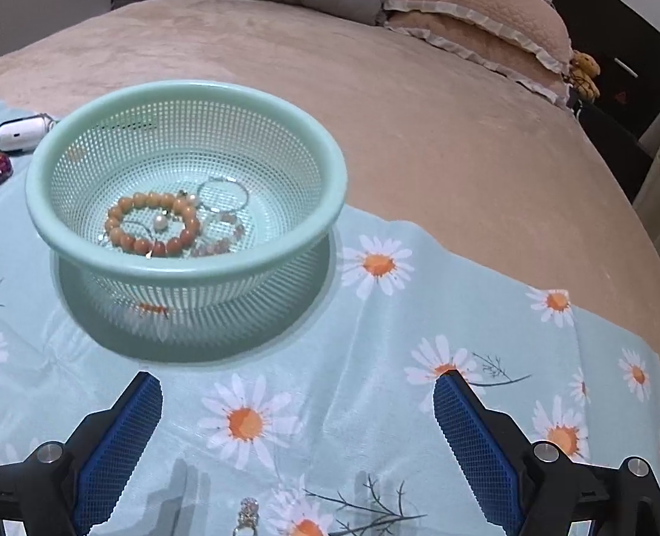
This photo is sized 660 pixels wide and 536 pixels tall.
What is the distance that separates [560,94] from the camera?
0.982 meters

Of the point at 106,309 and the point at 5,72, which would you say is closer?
the point at 106,309

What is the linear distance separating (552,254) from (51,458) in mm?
442

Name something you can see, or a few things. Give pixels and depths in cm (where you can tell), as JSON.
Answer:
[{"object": "silver bangle", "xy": [223, 192]}, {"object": "white earbud case", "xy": [19, 133], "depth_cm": 27.3}, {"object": "mint green mesh basket", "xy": [185, 260]}, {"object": "orange bead bracelet", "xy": [151, 223]}, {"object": "pink pillow", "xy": [482, 12], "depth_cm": 93.7}, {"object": "pink bead bracelet", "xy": [221, 241]}]

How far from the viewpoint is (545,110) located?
2.865 feet

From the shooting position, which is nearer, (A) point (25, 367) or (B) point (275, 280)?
(A) point (25, 367)

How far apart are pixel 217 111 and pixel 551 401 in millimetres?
356

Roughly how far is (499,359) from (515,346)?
0.023 metres

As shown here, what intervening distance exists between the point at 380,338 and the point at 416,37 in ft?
4.020

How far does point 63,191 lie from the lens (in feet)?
0.677

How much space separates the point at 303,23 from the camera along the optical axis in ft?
2.798

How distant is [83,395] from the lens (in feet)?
0.562

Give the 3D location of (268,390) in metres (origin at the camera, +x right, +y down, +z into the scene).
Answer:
(-0.035, 0.071, 0.206)

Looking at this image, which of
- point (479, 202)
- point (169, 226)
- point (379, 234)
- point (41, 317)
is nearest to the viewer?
point (41, 317)

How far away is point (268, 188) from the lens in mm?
311

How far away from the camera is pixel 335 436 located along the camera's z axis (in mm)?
198

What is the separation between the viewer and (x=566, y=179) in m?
0.544

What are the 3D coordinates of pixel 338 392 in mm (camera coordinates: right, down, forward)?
(6, 74, 214)
